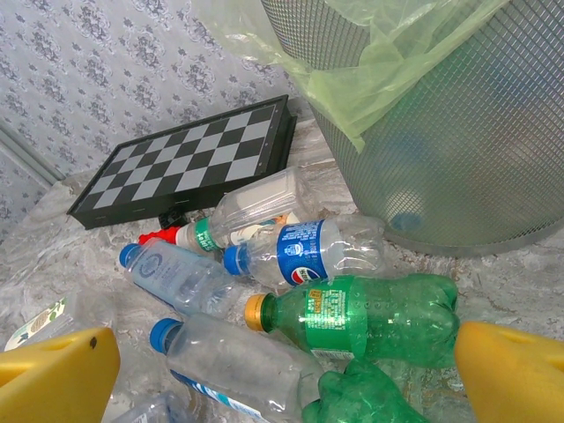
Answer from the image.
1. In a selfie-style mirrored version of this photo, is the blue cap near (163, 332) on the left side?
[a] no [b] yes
[a] no
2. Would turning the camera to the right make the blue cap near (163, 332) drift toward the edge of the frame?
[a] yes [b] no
[a] yes
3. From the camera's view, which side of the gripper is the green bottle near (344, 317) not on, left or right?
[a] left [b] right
[a] left
